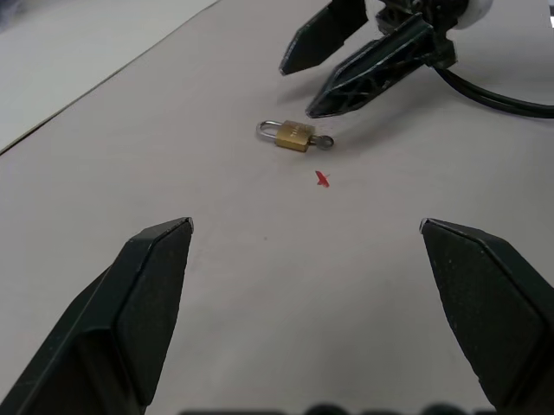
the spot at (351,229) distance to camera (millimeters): 203
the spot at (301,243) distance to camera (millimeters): 199
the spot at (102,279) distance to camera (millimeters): 66
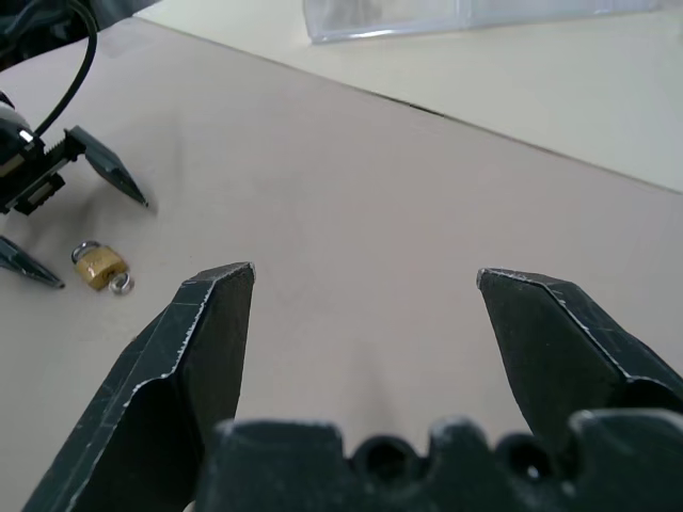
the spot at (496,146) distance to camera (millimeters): 278
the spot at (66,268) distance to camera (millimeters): 266
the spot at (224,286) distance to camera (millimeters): 78
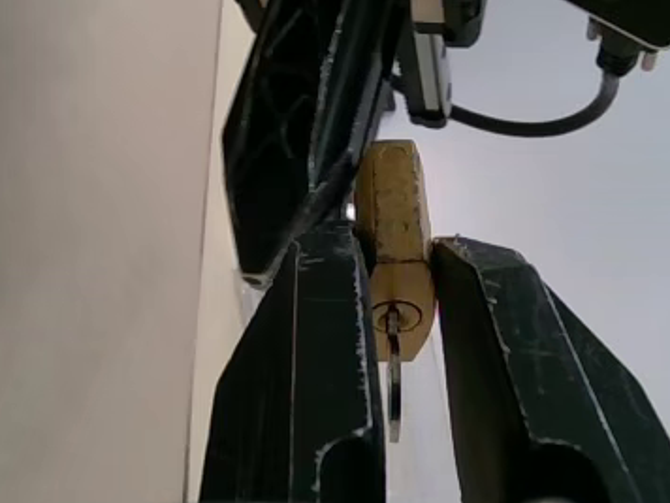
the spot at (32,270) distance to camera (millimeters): 253
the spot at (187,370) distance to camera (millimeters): 371
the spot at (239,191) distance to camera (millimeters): 132
